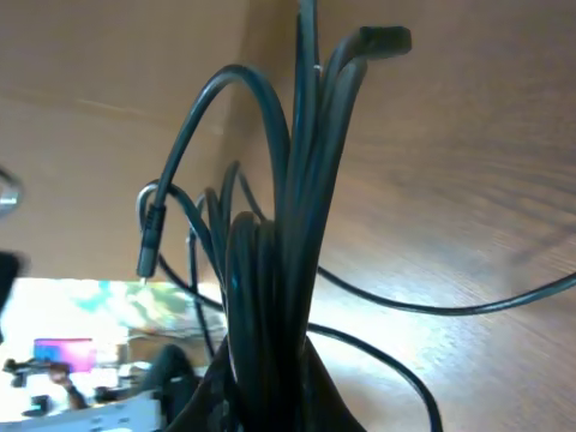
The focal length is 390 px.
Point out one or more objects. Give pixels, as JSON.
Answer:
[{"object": "flat plug", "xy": [387, 40]}, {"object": "metal-tipped jack", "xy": [148, 258]}]

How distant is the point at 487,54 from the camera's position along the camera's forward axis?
1.023 ft

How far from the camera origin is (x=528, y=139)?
0.274 meters

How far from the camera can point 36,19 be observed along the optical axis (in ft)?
2.509

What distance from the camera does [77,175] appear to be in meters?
0.866

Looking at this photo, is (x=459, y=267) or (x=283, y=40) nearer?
(x=459, y=267)

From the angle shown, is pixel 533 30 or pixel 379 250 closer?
pixel 533 30

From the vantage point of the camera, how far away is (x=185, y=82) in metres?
0.910

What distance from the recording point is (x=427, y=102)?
365 millimetres

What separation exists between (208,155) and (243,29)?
1.036ft

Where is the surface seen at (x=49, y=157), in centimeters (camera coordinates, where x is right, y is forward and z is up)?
(-52.3, 83.5, 12.8)

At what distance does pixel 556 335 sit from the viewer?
0.245 meters

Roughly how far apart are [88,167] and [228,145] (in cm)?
32.4

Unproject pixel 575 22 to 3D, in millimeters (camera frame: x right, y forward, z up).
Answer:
(186, 255, 126)

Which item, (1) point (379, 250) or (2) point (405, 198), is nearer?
(2) point (405, 198)

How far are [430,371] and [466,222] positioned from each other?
128 millimetres

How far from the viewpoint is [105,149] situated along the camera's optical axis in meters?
0.875

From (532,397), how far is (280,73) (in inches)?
23.84
